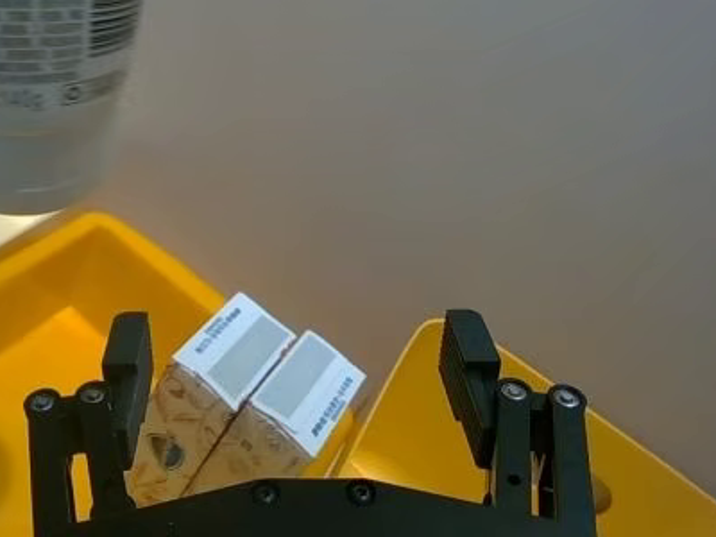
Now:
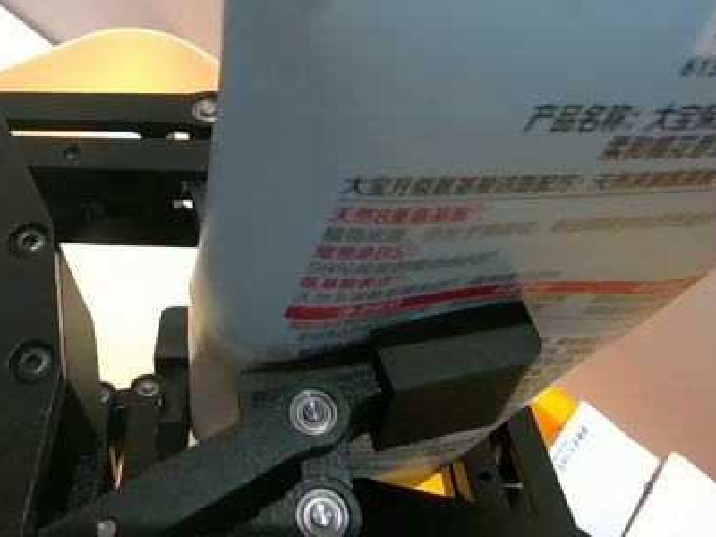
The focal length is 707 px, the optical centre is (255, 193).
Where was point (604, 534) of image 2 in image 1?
[243, 383]
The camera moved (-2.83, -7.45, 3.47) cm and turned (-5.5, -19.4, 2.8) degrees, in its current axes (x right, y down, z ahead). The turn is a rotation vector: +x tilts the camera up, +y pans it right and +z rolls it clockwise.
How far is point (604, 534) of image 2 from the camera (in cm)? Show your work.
Match in image 1: (243, 383)
Lens distortion: small
Corrected for the turn = (243, 383) rotated by (5.5, 19.4, -2.8) degrees = (496, 314)
Parallax in y = 314 − 534 = -220 px
Pixels from centre = 314 − 193 = 121 px
Depth = (focal length × move down − pixels from centre × move ahead) ÷ parallax = (707 × (-7.45) − 121 × 3.47) ÷ (-220) = (-5267.15 − 419.87) ÷ (-220) = -5687.02 ÷ (-220) = 25.9 cm
